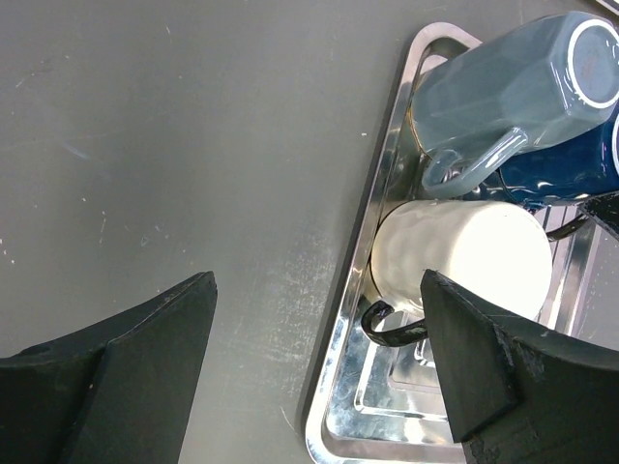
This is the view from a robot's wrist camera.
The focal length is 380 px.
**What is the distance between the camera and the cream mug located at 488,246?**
214 mm

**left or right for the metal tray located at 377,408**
right

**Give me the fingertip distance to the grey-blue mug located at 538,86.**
165 mm

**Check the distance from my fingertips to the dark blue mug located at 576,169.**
224 mm

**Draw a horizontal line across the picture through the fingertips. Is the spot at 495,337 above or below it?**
below

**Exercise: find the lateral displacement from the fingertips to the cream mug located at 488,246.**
right: 98 mm

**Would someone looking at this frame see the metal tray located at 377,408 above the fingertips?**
no

